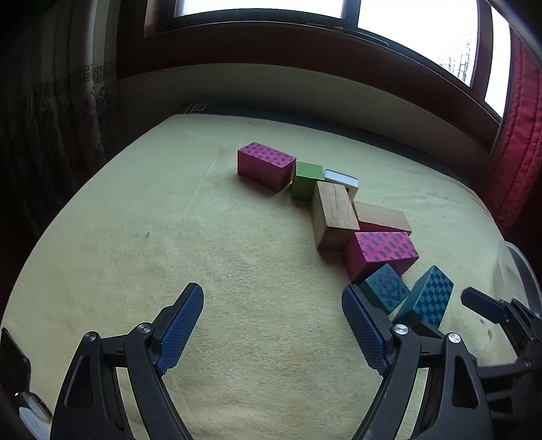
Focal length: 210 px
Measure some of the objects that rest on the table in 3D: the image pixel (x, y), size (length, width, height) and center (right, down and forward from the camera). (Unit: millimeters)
- natural wooden block: [335, 221]; [56, 31, 28]; [52, -2, 178] mm

